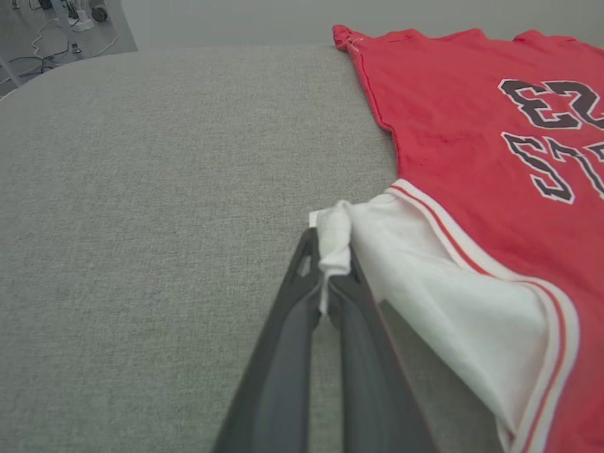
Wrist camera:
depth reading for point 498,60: 0.316 m
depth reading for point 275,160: 0.217 m
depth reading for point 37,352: 0.149 m
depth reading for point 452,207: 0.177 m
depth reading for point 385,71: 0.289 m
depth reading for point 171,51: 0.367 m
